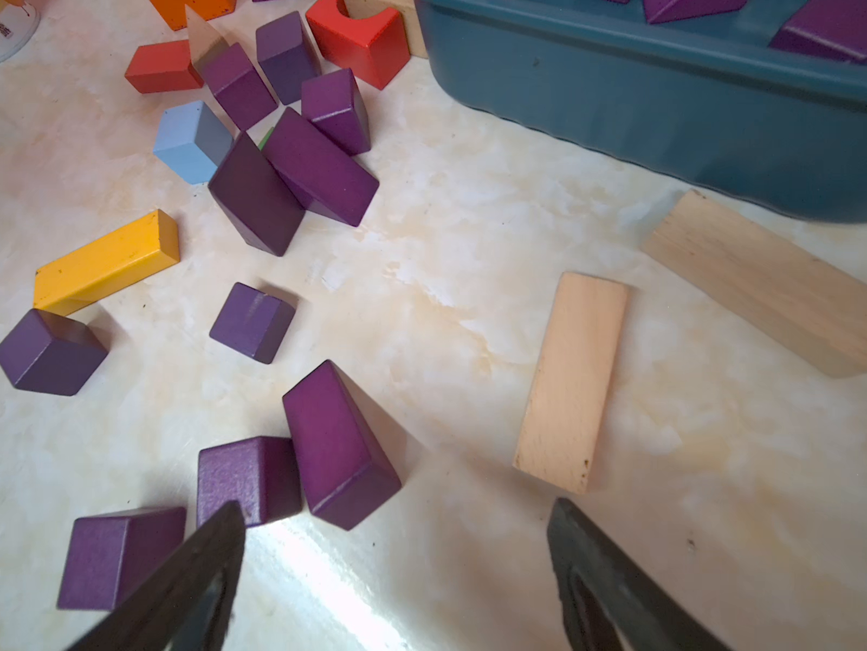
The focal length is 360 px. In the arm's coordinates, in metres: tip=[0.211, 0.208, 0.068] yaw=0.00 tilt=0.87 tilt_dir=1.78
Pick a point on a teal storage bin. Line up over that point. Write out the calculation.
Teal storage bin: at (785, 129)
Spot straight below the gripper: (427, 503)
Error right in the picture ~ 0.125 m
Error up in the picture ~ 0.106 m
Picture right, in the arm's axes = (cos(yaw), sin(yaw)) = (cos(0.00), sin(0.00)) = (1.000, 0.000)
Picture up, in the arm's axes = (-sin(yaw), cos(yaw)) = (0.000, 1.000)
Move = error right * picture right + error up * picture up = 0.125 * (1.000, 0.000) + 0.106 * (0.000, 1.000) = (0.125, 0.106) m
New position = tip + move = (0.211, 0.208) + (0.125, 0.106) = (0.336, 0.314) m
Distance to move = sqrt(0.125**2 + 0.106**2) = 0.164 m
Lined up before moving (within 0.02 m)? 0.164 >= 0.02, so no
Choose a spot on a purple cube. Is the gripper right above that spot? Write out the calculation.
Purple cube: at (52, 353)
Spot straight below the gripper: (427, 503)
Error right in the picture ~ -0.190 m
Error up in the picture ~ 0.061 m
Picture right, in the arm's axes = (cos(yaw), sin(yaw)) = (cos(0.00), sin(0.00)) = (1.000, 0.000)
Picture up, in the arm's axes = (-sin(yaw), cos(yaw)) = (0.000, 1.000)
Move = error right * picture right + error up * picture up = -0.190 * (1.000, 0.000) + 0.061 * (0.000, 1.000) = (-0.190, 0.061) m
New position = tip + move = (0.211, 0.208) + (-0.190, 0.061) = (0.021, 0.269) m
Distance to move = sqrt((-0.190)**2 + 0.061**2) = 0.200 m
Lined up (within 0.02 m)? 0.200 >= 0.02, so no
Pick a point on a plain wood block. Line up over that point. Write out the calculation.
Plain wood block: at (580, 344)
Spot straight below the gripper: (427, 503)
Error right in the picture ~ 0.062 m
Error up in the picture ~ 0.053 m
Picture right, in the arm's axes = (cos(yaw), sin(yaw)) = (cos(0.00), sin(0.00)) = (1.000, 0.000)
Picture up, in the arm's axes = (-sin(yaw), cos(yaw)) = (0.000, 1.000)
Move = error right * picture right + error up * picture up = 0.062 * (1.000, 0.000) + 0.053 * (0.000, 1.000) = (0.062, 0.053) m
New position = tip + move = (0.211, 0.208) + (0.062, 0.053) = (0.273, 0.261) m
Distance to move = sqrt(0.062**2 + 0.053**2) = 0.082 m
Lined up before moving (within 0.02 m)? 0.082 >= 0.02, so no
